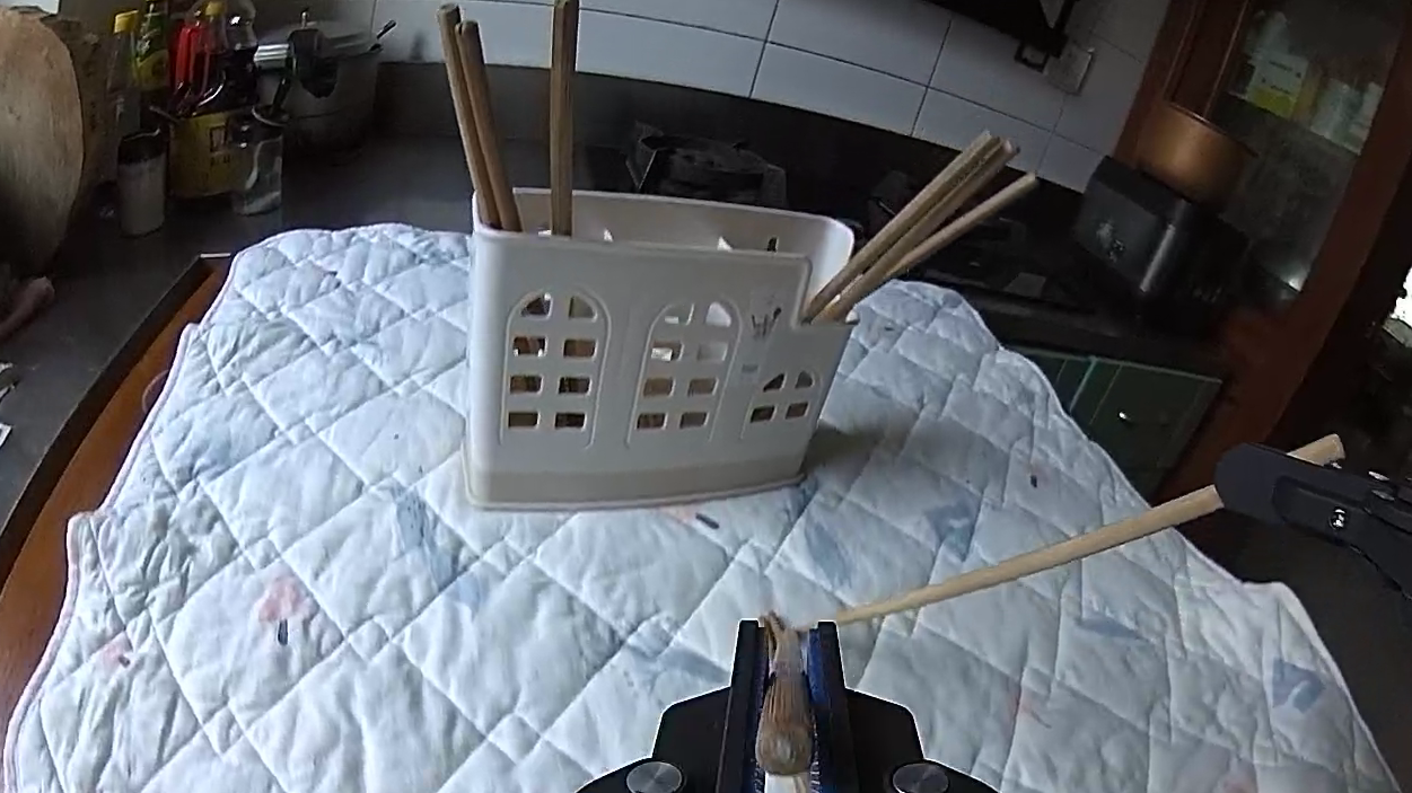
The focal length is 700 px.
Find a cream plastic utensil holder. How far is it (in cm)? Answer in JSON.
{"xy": [647, 357], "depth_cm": 30.3}
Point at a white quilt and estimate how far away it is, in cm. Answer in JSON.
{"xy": [303, 652], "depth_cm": 22.6}
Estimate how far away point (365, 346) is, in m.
0.40
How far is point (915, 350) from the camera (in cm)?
61.3
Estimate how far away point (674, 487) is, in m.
0.36
